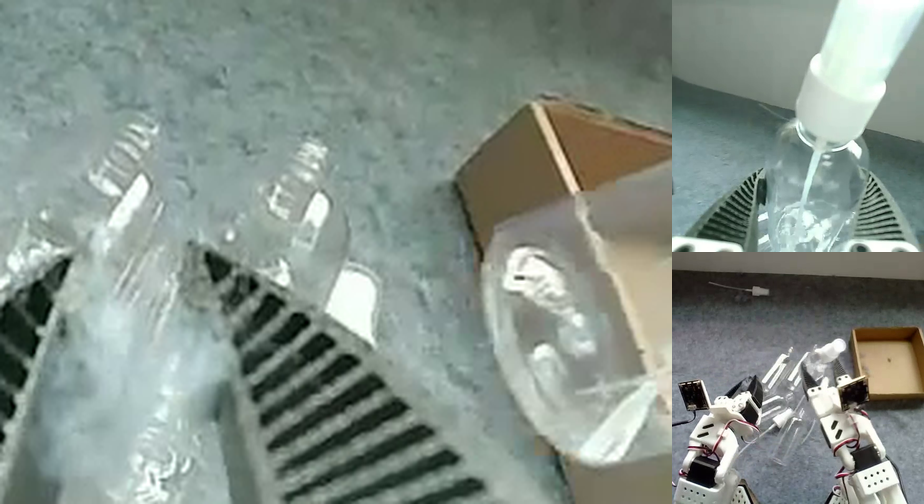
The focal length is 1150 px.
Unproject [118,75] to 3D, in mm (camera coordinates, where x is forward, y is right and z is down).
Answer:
(331, -64, -52)

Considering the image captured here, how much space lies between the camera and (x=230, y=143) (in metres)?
0.344

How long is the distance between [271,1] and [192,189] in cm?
11.0

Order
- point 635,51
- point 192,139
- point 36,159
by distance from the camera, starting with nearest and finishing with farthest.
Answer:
point 36,159 < point 192,139 < point 635,51

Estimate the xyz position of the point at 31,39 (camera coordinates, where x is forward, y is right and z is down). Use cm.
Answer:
(31.7, -8.6, -6.0)

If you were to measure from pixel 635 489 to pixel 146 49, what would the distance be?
0.596 feet

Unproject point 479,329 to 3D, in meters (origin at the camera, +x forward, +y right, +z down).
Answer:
(0.363, 0.043, 0.023)

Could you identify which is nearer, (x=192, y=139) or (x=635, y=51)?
(x=192, y=139)

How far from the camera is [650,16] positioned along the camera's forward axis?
590 millimetres

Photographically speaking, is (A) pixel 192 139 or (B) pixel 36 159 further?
(A) pixel 192 139

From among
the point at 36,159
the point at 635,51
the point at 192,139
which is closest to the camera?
the point at 36,159

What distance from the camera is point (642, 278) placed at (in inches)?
6.39

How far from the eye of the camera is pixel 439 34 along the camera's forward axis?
0.459m

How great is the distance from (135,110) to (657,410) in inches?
7.92

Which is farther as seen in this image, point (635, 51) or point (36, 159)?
point (635, 51)

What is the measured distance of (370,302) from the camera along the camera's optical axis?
1.045 feet

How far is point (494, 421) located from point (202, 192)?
0.343 feet

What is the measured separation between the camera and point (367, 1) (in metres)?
0.442

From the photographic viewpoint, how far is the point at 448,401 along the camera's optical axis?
1.105 feet

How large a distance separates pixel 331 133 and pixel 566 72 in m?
0.162

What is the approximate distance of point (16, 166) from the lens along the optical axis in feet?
0.942

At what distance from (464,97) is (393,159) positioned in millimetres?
65

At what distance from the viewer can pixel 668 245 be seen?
0.160m
